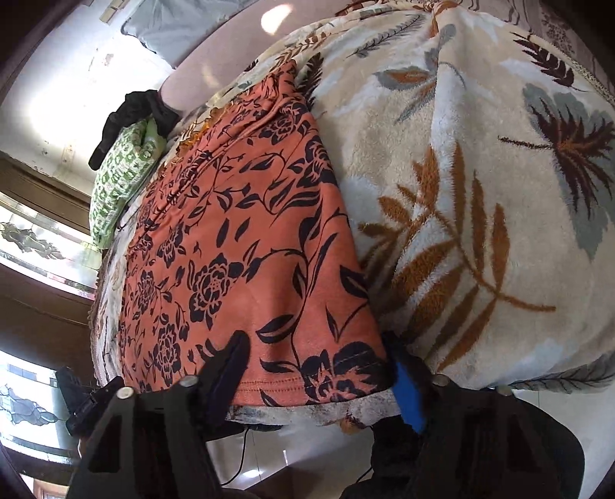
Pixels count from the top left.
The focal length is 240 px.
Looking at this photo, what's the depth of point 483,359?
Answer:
4in.
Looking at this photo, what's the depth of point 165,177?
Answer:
17in.
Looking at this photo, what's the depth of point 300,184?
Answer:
7in.
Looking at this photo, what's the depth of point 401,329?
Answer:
4in.
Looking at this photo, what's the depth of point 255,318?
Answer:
6in.
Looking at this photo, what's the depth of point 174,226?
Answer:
12in.
